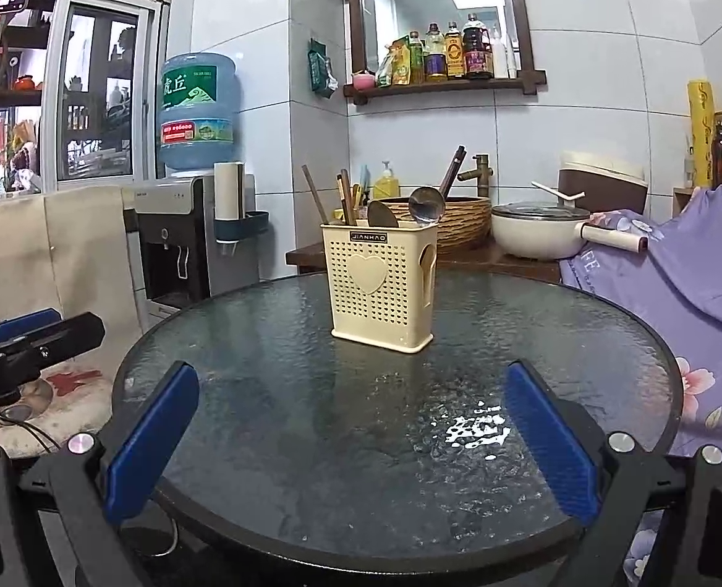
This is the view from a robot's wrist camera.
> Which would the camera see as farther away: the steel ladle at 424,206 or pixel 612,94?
Pixel 612,94
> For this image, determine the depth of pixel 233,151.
46.4 inches
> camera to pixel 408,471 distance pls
10.8 inches
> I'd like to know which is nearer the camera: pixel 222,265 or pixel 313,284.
Pixel 313,284
